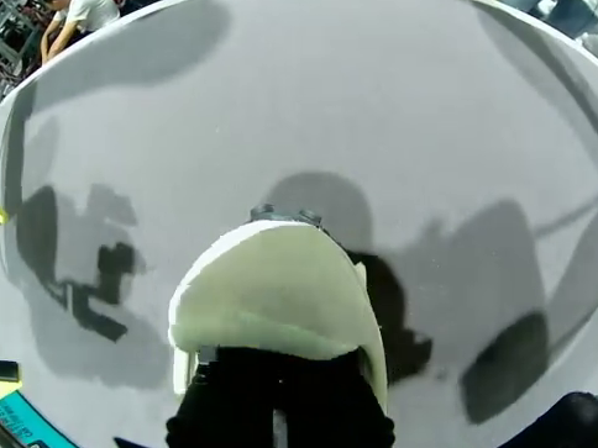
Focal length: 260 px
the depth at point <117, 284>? roughly 17.4 cm
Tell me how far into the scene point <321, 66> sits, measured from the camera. roughly 18.1 cm
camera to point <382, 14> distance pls roughly 18.4 cm
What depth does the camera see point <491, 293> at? roughly 14.9 cm
